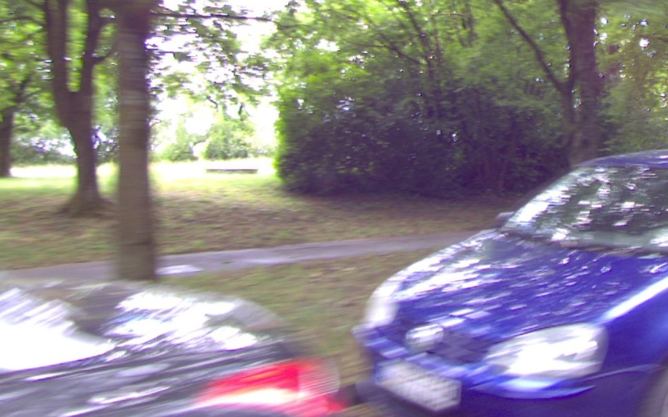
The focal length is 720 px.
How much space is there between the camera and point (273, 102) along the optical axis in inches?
669

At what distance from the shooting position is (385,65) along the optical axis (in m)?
19.1

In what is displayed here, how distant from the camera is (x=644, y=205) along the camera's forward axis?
417 cm

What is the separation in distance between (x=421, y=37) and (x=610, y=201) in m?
13.5

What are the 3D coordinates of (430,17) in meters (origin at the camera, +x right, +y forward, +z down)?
(2.46, 17.96, -4.67)

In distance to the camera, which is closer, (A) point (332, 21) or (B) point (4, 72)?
(B) point (4, 72)

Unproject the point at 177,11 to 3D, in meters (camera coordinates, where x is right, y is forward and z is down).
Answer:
(-2.97, 14.28, -3.68)

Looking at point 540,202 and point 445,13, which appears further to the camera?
point 445,13

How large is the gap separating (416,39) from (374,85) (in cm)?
204

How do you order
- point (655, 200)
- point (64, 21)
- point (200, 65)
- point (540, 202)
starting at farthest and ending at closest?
point (200, 65) > point (64, 21) > point (655, 200) > point (540, 202)

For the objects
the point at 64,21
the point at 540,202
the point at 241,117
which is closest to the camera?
the point at 540,202

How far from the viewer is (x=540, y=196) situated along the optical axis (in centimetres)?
461

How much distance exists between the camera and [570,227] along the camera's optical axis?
15.2 feet

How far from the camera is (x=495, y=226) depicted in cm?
448

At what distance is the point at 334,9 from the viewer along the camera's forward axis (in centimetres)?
1869

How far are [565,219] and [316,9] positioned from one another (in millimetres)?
14661

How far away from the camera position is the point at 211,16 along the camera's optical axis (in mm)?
14735

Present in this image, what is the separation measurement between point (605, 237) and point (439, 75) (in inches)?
521

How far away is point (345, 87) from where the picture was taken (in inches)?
762

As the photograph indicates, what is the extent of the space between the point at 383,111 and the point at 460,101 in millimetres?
3480

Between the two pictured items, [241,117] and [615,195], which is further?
[241,117]

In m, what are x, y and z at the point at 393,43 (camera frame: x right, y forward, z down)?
(1.62, 19.26, -4.28)

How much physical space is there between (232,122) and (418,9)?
47997 mm
